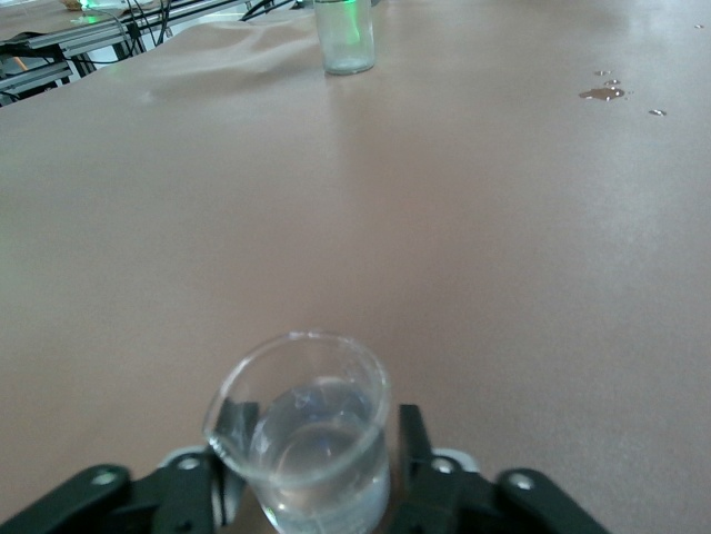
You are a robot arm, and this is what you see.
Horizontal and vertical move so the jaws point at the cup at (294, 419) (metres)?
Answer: 0.013 m left, 0.004 m up
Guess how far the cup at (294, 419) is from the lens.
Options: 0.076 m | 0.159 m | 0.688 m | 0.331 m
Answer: 0.159 m
